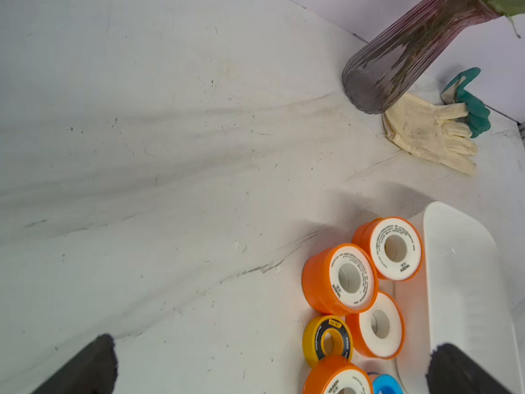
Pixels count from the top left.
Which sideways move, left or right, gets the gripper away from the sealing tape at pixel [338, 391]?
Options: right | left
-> left
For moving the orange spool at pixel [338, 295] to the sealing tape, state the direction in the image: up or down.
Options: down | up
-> down
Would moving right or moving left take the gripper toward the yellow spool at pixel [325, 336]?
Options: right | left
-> right
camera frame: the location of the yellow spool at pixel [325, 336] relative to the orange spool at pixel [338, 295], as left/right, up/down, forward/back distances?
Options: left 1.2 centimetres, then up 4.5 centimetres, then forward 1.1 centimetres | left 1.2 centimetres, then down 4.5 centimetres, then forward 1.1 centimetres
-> left 1.2 centimetres, then down 4.5 centimetres, then forward 1.1 centimetres
